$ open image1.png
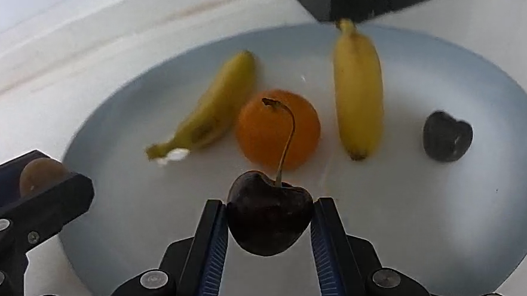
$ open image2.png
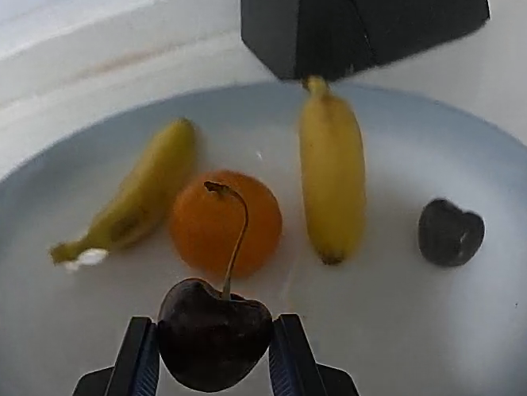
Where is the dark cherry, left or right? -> right
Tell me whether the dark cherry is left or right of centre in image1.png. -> right
